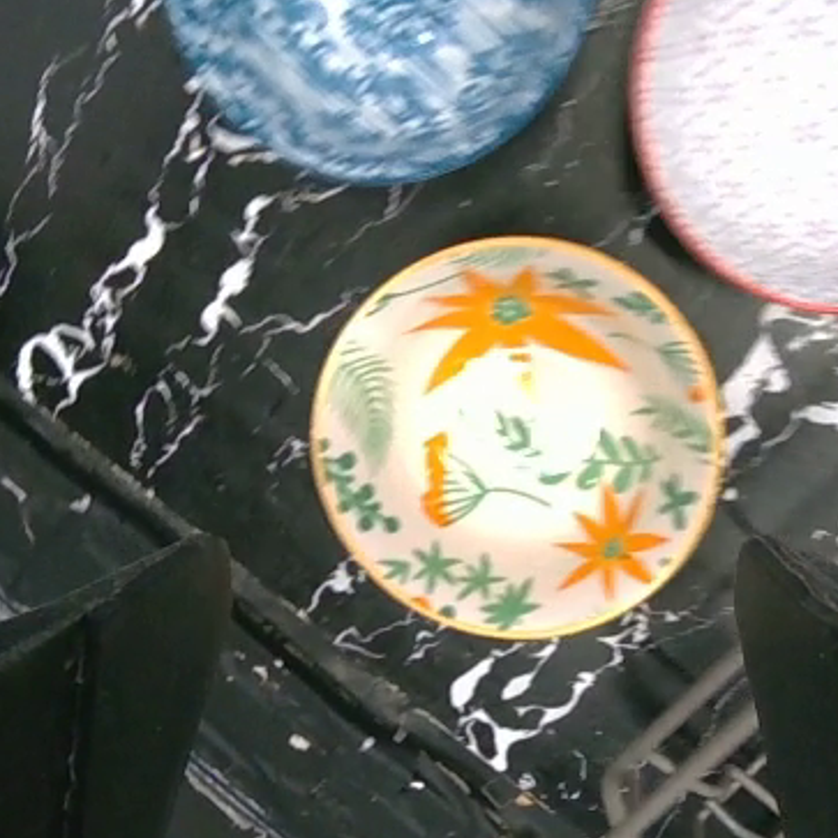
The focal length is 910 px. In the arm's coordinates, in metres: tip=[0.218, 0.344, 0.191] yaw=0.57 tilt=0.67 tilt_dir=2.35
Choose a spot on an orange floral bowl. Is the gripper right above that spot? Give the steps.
Orange floral bowl: at (518, 442)
Going straight down, the gripper lands at: (572, 393)
Offset right in the image ≈ -0.019 m
Offset up in the image ≈ -0.018 m
Image right, in the arm's axes = (cos(yaw), sin(yaw)) = (cos(0.57), sin(0.57)) = (0.842, 0.540)
Image up, in the arm's axes = (-sin(yaw), cos(yaw)) = (-0.540, 0.842)
Move = offset right × image right + offset up × image up = -0.019 × (0.842, 0.540) + (-0.018) × (-0.540, 0.842) = (-0.006, -0.025) m
Target = tip + move = (0.218, 0.344) + (-0.006, -0.025) = (0.212, 0.319) m
Length of the move = √((-0.006)² + (-0.025)²) = 0.026 m
Lined up (within 0.02 m)? 0.026 ≥ 0.02, so no
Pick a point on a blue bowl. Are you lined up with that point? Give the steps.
Blue bowl: at (379, 31)
Going straight down, the gripper lands at: (572, 393)
Offset right in the image ≈ -0.063 m
Offset up in the image ≈ 0.114 m
Image right, in the arm's axes = (cos(yaw), sin(yaw)) = (cos(0.57), sin(0.57)) = (0.842, 0.540)
Image up, in the arm's axes = (-sin(yaw), cos(yaw)) = (-0.540, 0.842)
Move = offset right × image right + offset up × image up = -0.063 × (0.842, 0.540) + 0.114 × (-0.540, 0.842) = (-0.115, 0.062) m
Target = tip + move = (0.218, 0.344) + (-0.115, 0.062) = (0.103, 0.406) m
Length of the move = √((-0.115)² + 0.062²) = 0.131 m
Lined up (within 0.02 m)? 0.131 ≥ 0.02, so no
